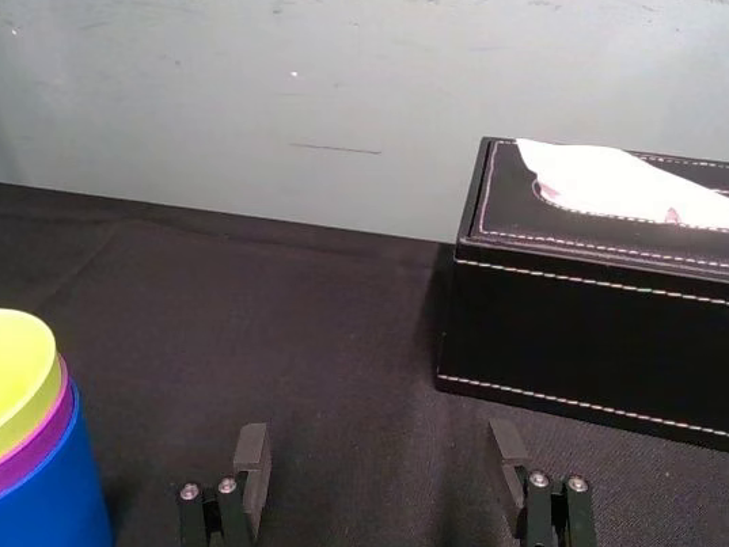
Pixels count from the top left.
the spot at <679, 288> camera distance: 8.6 inches.
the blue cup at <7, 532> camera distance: 6.0 inches.
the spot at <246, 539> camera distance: 5.5 inches.
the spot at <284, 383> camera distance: 11.5 inches.
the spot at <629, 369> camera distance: 9.8 inches.
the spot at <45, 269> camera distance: 14.7 inches.
